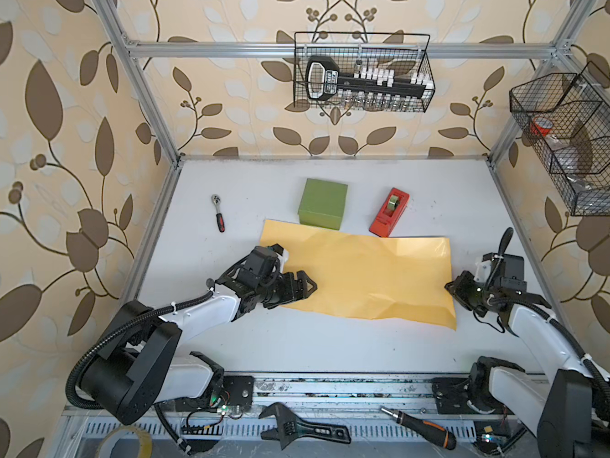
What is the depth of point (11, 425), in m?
0.610
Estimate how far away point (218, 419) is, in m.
0.731
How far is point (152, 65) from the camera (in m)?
0.992
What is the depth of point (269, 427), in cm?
72.0
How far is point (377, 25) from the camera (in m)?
0.890
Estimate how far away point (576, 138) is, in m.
0.830
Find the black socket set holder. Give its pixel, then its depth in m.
(324, 79), 0.852 m
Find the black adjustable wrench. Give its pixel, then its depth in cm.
(287, 427), 70.7 cm
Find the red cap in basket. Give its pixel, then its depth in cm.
(543, 128), 82.0 cm
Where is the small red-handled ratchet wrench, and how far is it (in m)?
(216, 200), 1.092 m
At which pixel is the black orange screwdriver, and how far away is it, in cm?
(426, 429), 69.4 cm
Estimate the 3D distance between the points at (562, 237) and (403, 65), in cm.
65.7
